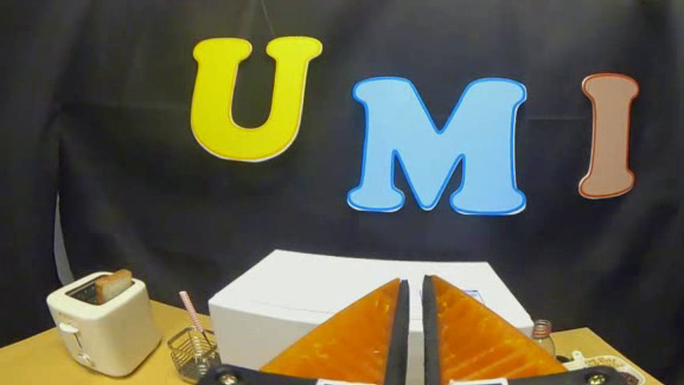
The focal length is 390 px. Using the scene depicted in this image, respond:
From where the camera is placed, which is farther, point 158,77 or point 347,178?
point 158,77

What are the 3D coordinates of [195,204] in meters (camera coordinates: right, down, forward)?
(-0.337, 0.042, 0.848)

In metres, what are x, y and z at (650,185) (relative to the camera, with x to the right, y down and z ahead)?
(0.640, 0.014, 0.635)

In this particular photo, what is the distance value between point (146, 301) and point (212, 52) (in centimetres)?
62.7

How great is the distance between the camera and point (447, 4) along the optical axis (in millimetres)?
703

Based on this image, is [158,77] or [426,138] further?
[158,77]

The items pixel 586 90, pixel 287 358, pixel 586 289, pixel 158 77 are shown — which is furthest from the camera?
pixel 158 77

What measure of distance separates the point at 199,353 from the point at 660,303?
0.966m

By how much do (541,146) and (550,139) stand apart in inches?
1.02

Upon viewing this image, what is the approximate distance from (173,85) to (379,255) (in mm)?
636

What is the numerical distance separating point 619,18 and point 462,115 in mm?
468

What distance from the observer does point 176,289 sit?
913mm

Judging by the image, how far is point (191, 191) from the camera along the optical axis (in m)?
0.844

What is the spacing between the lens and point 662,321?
0.643 metres

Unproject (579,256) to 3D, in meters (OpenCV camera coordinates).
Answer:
(0.476, 0.174, 0.691)

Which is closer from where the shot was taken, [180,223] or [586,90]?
[586,90]

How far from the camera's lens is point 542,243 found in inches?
27.37

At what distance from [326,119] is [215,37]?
14.60 inches

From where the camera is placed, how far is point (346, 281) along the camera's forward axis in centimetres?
60.6

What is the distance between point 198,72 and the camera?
820mm

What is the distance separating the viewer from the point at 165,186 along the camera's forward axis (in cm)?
85.6

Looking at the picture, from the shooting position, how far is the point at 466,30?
2.276 feet

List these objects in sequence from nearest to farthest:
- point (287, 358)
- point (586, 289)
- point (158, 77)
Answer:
point (287, 358) < point (586, 289) < point (158, 77)
